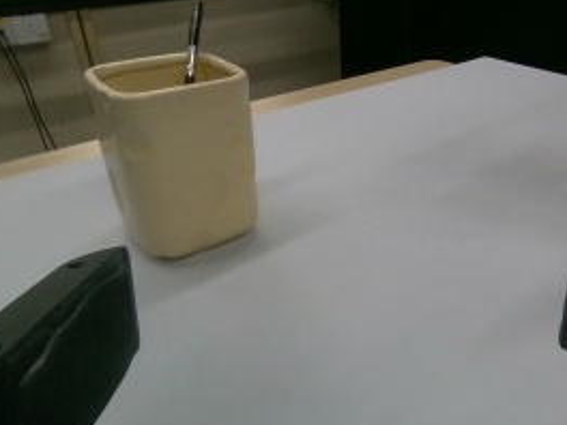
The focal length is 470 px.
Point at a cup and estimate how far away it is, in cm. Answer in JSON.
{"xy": [175, 125], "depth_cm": 25.2}
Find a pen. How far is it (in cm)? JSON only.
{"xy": [200, 7], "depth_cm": 31.2}
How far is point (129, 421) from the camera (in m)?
0.20
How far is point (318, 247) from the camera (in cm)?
31.1
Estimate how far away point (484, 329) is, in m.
0.25
